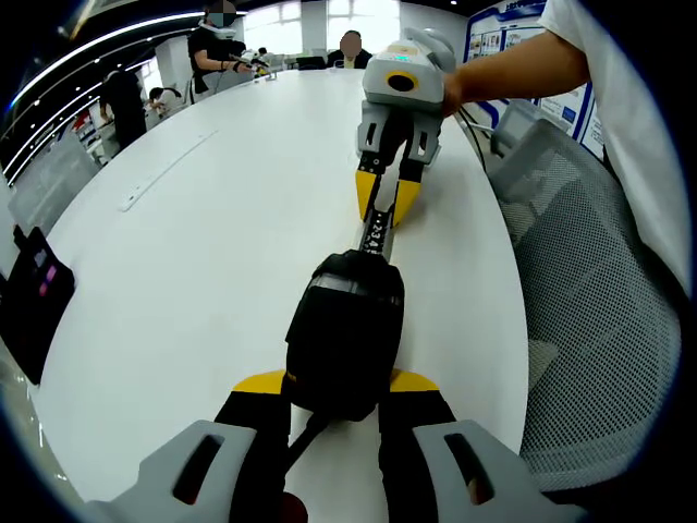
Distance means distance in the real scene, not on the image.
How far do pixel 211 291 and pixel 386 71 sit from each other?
0.249 meters

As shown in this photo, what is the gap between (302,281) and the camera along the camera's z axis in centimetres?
19.3

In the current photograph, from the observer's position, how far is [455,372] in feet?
0.479

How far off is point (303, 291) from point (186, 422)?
0.493 feet

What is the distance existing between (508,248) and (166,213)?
0.452 m

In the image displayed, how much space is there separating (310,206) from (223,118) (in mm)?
542

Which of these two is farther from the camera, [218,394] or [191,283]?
[191,283]

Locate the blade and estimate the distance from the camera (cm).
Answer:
[376, 231], 21.7 cm

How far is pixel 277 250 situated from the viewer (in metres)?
0.213

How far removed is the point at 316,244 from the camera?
0.714 ft

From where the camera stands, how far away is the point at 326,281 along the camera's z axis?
9.1cm

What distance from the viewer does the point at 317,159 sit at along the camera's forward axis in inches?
12.47

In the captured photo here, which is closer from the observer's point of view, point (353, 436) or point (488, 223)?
point (353, 436)

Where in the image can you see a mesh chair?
(577, 283)

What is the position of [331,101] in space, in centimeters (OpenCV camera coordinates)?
(-3.0, -46.2, 53.8)

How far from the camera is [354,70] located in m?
1.154

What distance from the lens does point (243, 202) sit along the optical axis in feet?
0.846

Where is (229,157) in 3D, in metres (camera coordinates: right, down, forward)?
(-0.197, -0.187, 0.337)
